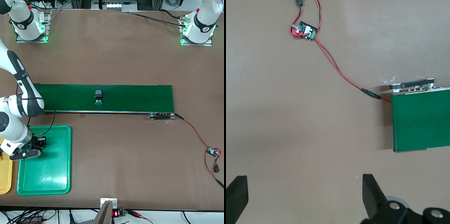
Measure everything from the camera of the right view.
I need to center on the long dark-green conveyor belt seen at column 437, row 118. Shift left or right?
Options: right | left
right
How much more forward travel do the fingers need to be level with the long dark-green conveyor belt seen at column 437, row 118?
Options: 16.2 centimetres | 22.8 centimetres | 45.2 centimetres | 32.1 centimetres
32.1 centimetres
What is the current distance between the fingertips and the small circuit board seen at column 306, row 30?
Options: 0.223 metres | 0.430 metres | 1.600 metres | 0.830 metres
0.430 metres
